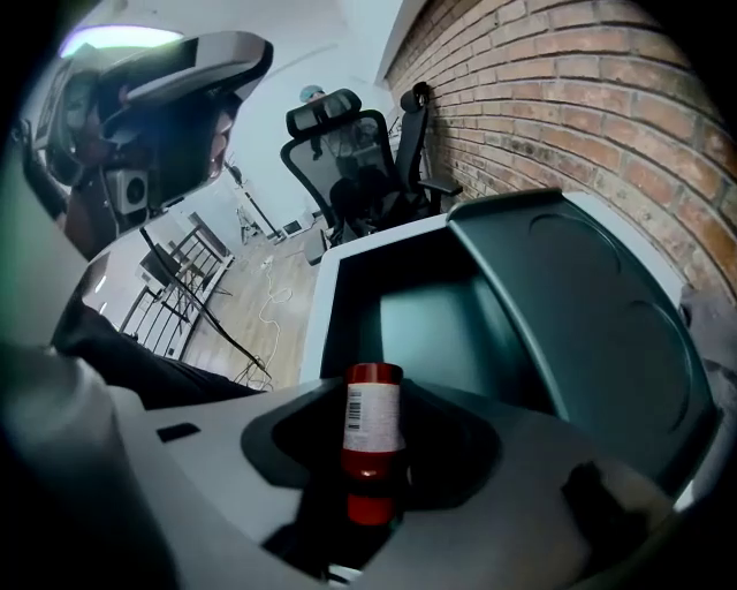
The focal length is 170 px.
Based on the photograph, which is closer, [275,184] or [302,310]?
[302,310]

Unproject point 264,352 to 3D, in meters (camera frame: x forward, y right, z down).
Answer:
(1.259, -0.892, 0.460)

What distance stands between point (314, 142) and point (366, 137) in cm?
24.2

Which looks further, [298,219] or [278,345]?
[298,219]

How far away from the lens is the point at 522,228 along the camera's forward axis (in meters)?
0.11

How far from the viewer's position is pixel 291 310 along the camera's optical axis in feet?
4.78

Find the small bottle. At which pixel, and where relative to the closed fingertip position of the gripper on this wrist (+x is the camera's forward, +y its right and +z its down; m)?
(371, 417), offset (-0.029, 0.006, 0.008)

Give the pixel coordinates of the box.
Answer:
[455,330]

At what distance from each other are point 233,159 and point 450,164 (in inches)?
122.94

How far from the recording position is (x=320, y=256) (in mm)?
545

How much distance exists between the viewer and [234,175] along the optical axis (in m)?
2.03

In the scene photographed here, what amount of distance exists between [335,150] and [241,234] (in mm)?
3714

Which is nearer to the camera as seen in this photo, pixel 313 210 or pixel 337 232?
pixel 337 232

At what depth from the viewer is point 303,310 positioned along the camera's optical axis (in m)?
1.41

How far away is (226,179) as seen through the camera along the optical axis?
6.968 feet

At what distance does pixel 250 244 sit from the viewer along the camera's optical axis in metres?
3.28

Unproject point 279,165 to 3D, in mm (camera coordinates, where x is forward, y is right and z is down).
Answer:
(2049, -1396, -1947)

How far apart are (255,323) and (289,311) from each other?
457mm

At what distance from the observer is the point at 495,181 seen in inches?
21.44
